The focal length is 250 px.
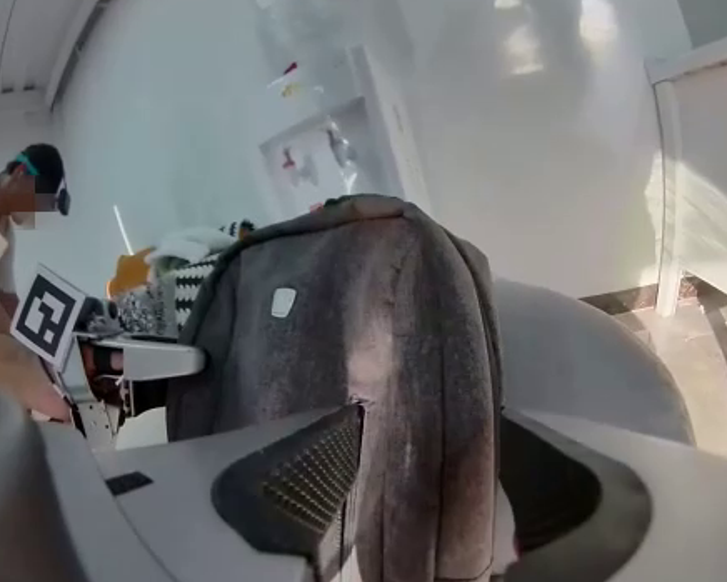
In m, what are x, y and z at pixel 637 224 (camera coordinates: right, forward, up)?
(0.730, 0.422, 0.185)

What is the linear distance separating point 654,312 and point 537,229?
539 mm

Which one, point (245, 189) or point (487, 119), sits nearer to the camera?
point (487, 119)

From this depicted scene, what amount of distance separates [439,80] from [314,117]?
34.9cm

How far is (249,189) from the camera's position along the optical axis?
0.857 metres

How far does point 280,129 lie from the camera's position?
0.432 meters

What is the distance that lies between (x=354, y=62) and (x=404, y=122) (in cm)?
22.0

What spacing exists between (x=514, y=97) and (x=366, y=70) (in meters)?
0.379

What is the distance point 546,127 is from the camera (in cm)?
43.7

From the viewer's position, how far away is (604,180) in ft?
1.389

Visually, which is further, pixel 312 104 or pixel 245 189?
pixel 245 189

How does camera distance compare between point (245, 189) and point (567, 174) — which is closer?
point (567, 174)

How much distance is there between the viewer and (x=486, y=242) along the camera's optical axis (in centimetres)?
62.9

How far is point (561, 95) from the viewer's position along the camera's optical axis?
38.6 cm

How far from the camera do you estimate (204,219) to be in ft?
3.321

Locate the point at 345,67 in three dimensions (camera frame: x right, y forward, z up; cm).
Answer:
(-4.8, 34.5, 36.9)

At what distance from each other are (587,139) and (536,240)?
30.3 cm

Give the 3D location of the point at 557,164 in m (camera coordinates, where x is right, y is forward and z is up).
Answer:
(0.465, 0.463, 0.321)

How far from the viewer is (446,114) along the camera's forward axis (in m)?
0.521

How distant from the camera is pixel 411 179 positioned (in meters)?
0.468

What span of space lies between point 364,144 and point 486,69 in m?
0.397
